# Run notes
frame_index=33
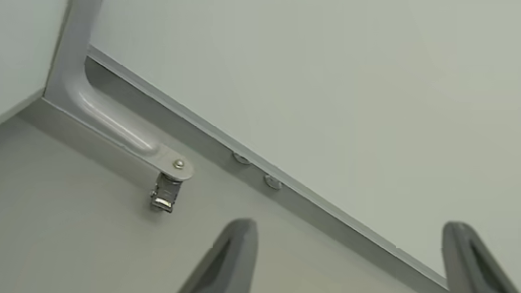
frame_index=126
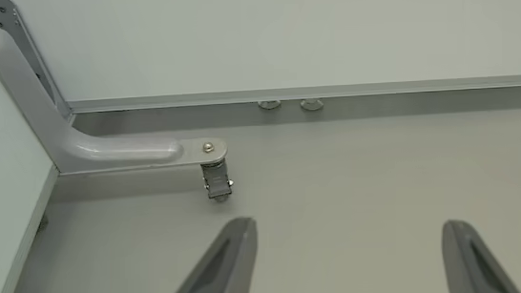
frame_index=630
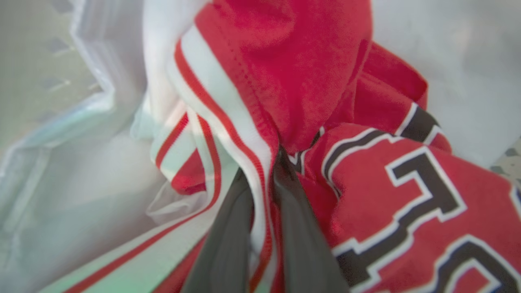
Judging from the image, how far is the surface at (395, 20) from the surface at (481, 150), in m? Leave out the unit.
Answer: 0.106
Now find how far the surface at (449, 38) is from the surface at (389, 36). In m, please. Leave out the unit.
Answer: 0.035
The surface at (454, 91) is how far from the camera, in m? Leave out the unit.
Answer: 0.121
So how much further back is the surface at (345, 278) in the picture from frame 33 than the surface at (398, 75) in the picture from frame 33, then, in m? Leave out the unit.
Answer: 0.148
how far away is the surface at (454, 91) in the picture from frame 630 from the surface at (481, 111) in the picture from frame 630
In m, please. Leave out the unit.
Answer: 0.024
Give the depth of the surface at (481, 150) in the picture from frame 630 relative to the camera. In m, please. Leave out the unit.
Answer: 0.126
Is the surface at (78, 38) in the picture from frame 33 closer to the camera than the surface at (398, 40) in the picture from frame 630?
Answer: nope
